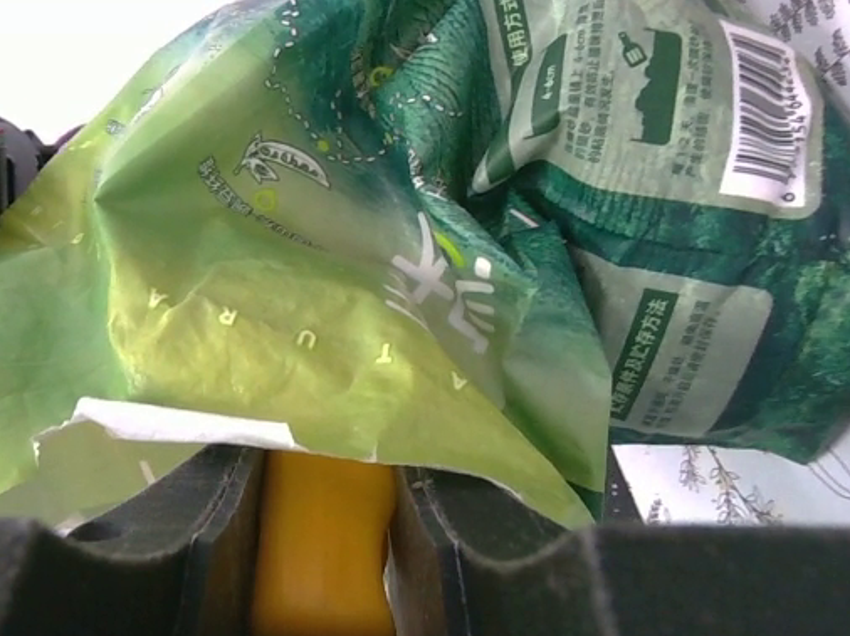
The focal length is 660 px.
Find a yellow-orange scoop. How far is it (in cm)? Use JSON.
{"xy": [323, 630], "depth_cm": 9.1}
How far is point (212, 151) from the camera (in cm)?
13.0
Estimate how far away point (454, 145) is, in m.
0.139
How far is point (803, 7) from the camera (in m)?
0.155
